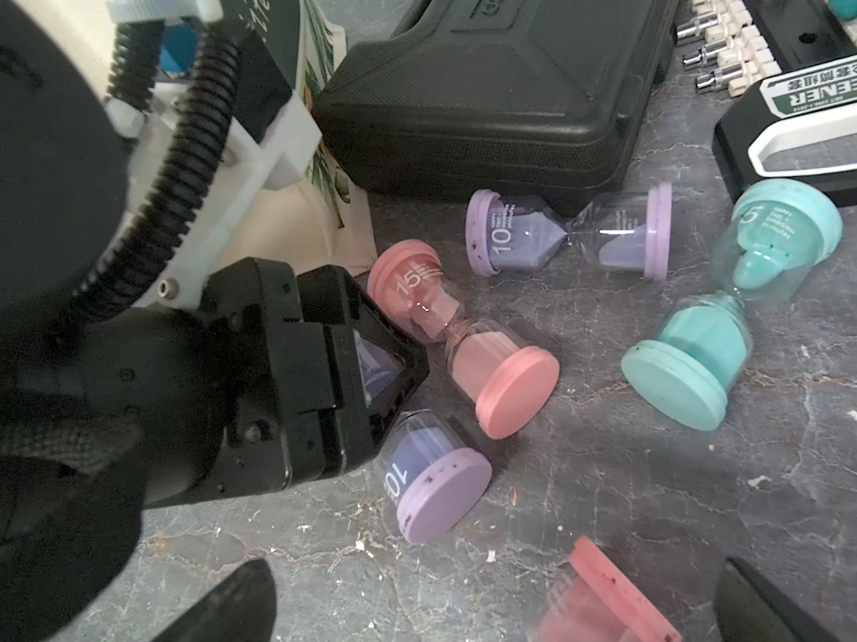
**Would the teal hourglass seen at column 728, row 304 mostly fit inside a crop of the image's right half?**
yes

**Counting the pink hourglass seen at column 469, row 346 and the teal hourglass seen at column 728, row 304, how many lie further right in the image than the teal hourglass seen at column 728, row 304: one or none?**
none

